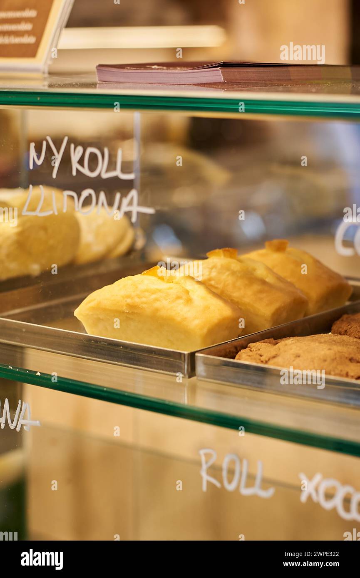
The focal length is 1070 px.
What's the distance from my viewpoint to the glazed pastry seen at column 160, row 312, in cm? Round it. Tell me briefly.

Roughly 91 cm.

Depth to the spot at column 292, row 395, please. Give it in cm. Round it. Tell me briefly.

The spot at column 292, row 395 sits about 82 cm away.

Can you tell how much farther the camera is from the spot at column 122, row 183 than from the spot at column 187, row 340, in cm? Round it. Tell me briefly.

31 cm.

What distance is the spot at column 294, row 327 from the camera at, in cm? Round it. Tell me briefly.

Maybe 95 cm.

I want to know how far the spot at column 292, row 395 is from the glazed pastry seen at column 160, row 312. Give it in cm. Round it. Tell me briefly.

roughly 15 cm

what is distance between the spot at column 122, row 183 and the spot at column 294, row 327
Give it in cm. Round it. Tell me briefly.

Around 35 cm, point to point.

